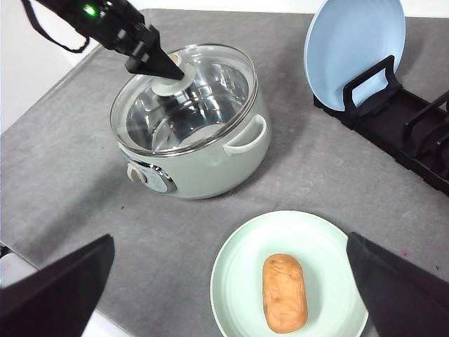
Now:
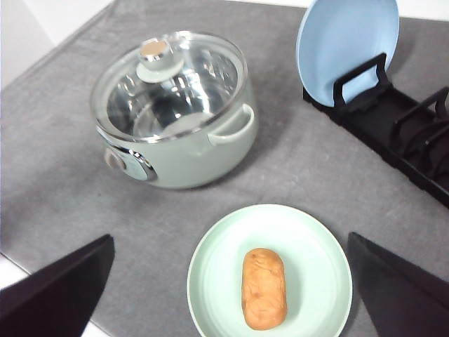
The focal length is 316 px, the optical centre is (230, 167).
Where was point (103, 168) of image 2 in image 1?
[125, 182]
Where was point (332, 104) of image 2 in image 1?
[342, 109]
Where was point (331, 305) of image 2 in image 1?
[351, 307]
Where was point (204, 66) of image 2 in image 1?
[216, 78]
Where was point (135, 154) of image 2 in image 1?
[155, 167]
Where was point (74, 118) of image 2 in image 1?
[95, 135]
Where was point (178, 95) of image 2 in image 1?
[192, 108]
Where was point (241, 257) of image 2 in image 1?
[261, 263]
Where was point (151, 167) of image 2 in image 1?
[170, 179]
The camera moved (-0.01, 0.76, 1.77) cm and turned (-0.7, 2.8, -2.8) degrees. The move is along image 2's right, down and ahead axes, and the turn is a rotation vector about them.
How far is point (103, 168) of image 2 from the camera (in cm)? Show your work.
Same point in image 1: (125, 182)
Lens distortion: small
Without the rotation = (125, 182) rotated by (0.7, -2.8, 2.8) degrees = (107, 173)
Shift in y = 173 - 168 = 5 px, too small to triangulate
Depth ≈ 57.9 cm
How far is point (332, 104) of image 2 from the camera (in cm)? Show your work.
Same point in image 1: (342, 109)
Lens distortion: small
Without the rotation = (342, 109) rotated by (0.7, -2.8, 2.8) degrees = (328, 111)
Shift in y = 111 - 104 = 7 px, too small to triangulate
Depth ≈ 52.8 cm
